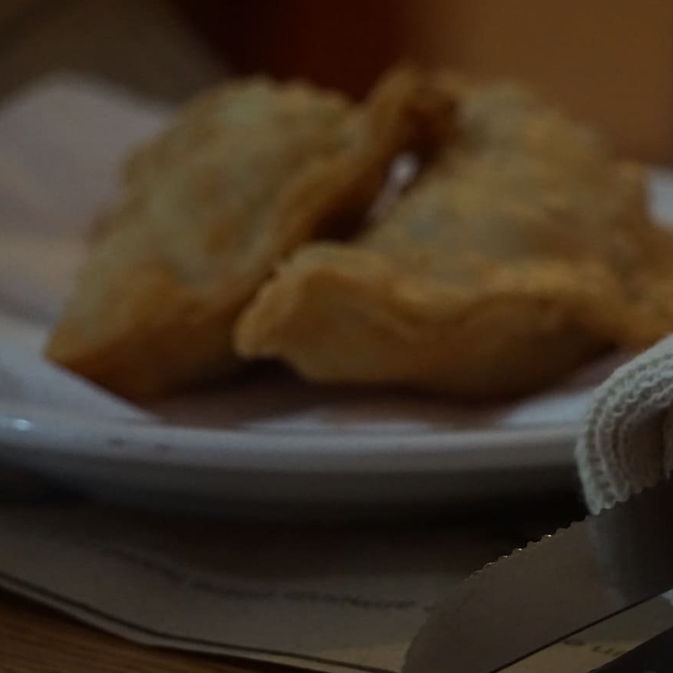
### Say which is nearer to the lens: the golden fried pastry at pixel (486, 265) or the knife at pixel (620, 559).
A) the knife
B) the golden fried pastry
A) the knife

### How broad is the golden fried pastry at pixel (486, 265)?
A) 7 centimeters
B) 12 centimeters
A) 7 centimeters

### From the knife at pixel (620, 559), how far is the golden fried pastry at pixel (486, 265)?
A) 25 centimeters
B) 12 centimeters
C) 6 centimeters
B) 12 centimeters

